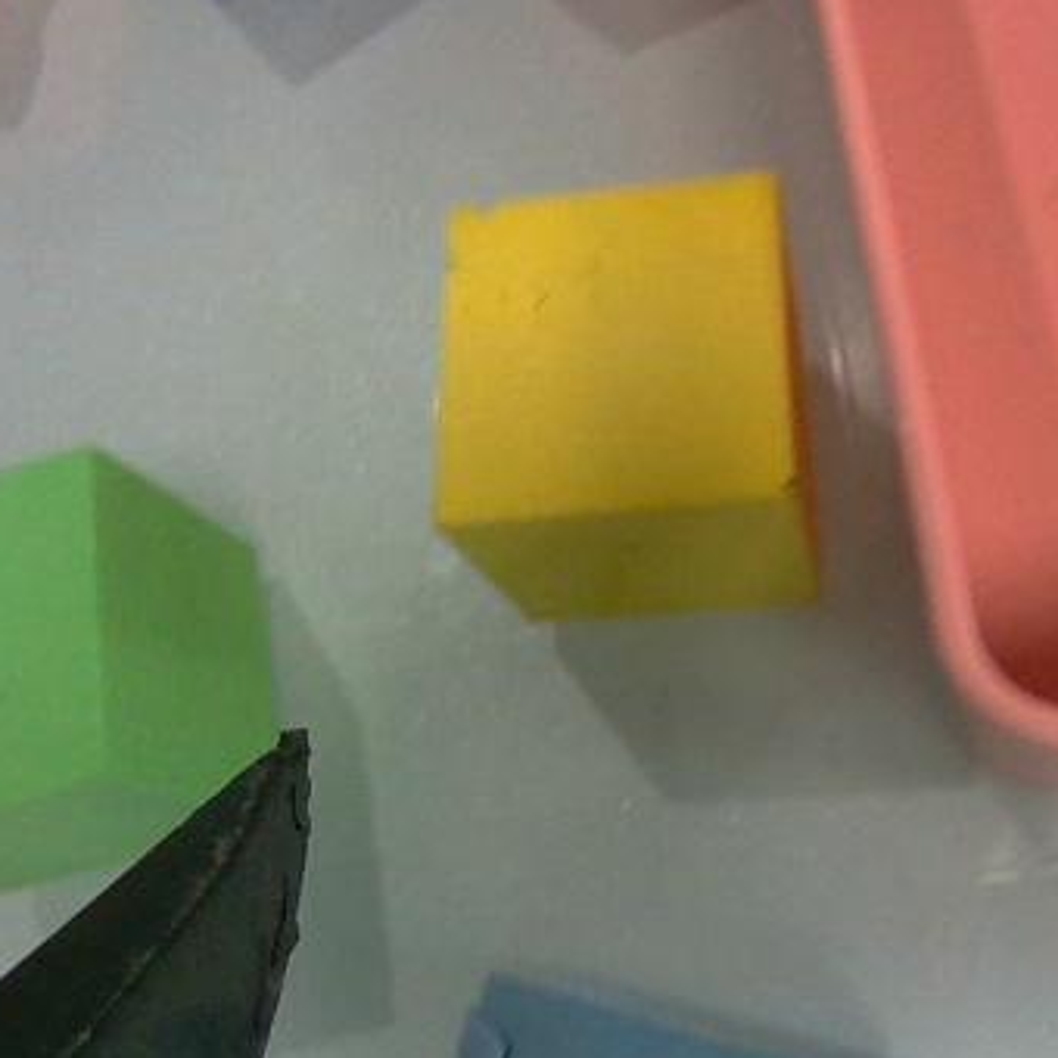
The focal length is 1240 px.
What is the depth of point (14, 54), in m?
0.35
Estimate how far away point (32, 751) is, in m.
0.20
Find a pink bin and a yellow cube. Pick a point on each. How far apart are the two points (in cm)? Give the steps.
Pink bin: at (931, 505), depth: about 14.6 cm
Yellow cube: at (617, 387), depth: about 20.7 cm
Gap across the image: about 4.4 cm
Depth gap = 20.7 - 14.6 = 6.1 cm
Straight-line distance = sqrt(gap across the image^2 + depth gap^2) = sqrt(4.4^2 + 6.1^2) = 7.5 cm
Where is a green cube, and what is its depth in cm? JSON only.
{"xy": [1, 658], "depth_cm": 20.5}
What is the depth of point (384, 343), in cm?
29.4
